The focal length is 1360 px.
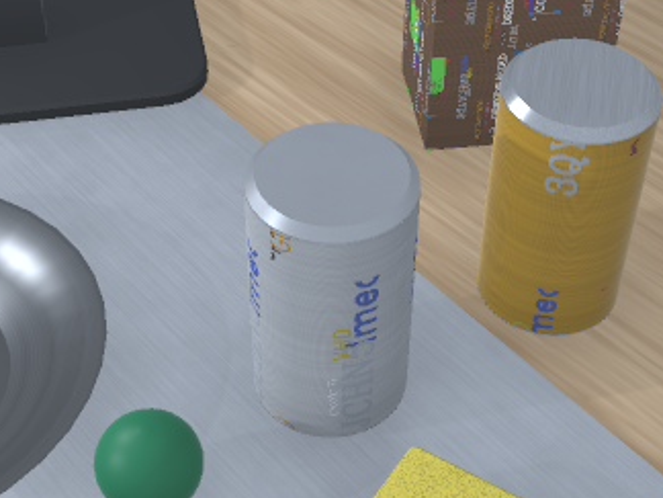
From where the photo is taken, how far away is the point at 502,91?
0.55 m

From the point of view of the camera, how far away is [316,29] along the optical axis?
2.555 feet

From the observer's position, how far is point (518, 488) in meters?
0.55

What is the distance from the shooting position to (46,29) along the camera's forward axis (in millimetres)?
748
